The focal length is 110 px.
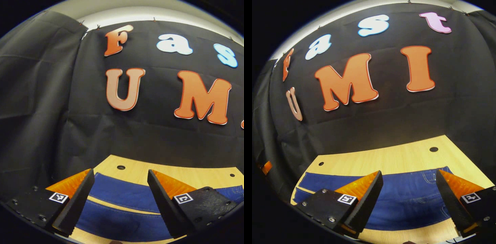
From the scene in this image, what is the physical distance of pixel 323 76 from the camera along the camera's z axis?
0.511 m

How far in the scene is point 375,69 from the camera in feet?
1.545

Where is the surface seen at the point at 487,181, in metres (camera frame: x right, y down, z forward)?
(0.411, 0.276, 0.170)

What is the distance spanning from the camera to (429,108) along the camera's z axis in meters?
0.527

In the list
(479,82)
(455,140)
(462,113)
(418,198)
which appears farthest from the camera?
(455,140)

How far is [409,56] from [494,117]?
583 millimetres

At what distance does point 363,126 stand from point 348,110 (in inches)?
5.21

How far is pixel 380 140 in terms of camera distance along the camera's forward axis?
2.180 feet

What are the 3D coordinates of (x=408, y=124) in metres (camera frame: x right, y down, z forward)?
(0.195, 0.016, 0.591)

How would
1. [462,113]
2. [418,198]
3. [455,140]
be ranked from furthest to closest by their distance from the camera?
[455,140] > [462,113] > [418,198]

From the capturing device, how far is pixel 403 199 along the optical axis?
11.45 inches

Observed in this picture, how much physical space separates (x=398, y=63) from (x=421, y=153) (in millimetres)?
571

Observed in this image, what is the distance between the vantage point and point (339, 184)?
466 millimetres

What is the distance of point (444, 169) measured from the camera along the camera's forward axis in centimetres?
36.7

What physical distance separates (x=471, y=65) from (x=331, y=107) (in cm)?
86.0

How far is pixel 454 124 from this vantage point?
555 mm

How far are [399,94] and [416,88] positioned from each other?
9.5 cm

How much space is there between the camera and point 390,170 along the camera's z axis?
50.2 cm

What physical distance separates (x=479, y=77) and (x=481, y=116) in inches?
10.73

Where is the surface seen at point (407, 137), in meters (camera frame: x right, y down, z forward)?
(0.205, 0.106, 0.635)

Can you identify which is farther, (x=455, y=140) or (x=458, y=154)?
(x=455, y=140)

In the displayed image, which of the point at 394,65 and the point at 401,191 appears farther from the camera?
the point at 394,65

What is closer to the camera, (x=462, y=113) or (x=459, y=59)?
(x=459, y=59)
